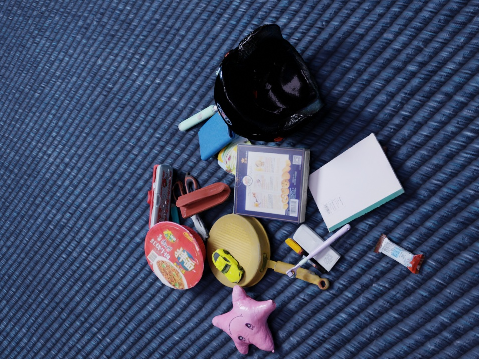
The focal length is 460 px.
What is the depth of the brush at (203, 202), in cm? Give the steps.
Opposite edges: (179, 209), (229, 188)
Real span across the view ≈ 14.5 cm
Apparent span = √((229 - 179)² + (209 - 188)²) = 54 px
Depth = focal length · real span / apparent span = 460 · 14.5 / 54 = 123.5 cm
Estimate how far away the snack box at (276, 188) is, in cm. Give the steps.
Opposite edges: (272, 145), (272, 219)
Real span across the view ≈ 18.2 cm
Apparent span = 219 - 145 = 74 px
Depth = focal length · real span / apparent span = 460 · 18.2 / 74 = 113.1 cm
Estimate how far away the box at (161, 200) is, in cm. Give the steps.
Opposite edges: (157, 164), (153, 226)
Real span across the view ≈ 17.8 cm
Apparent span = √((157 - 153)² + (226 - 164)²) = 62 px
Depth = focal length · real span / apparent span = 460 · 17.8 / 62 = 132.1 cm
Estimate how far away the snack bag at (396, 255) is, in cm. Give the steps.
Opposite edges: (377, 242), (420, 265)
Real span across the view ≈ 10.7 cm
Apparent span = √((420 - 377)² + (265 - 242)²) = 49 px
Depth = focal length · real span / apparent span = 460 · 10.7 / 49 = 100.4 cm
